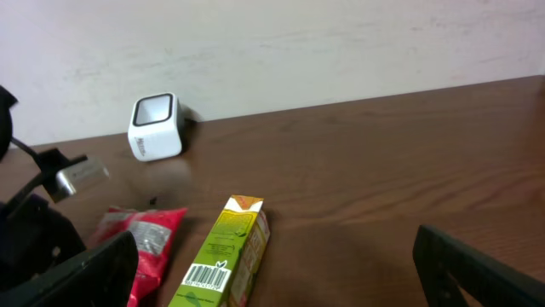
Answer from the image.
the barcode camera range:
0.218 m
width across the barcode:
0.018 m
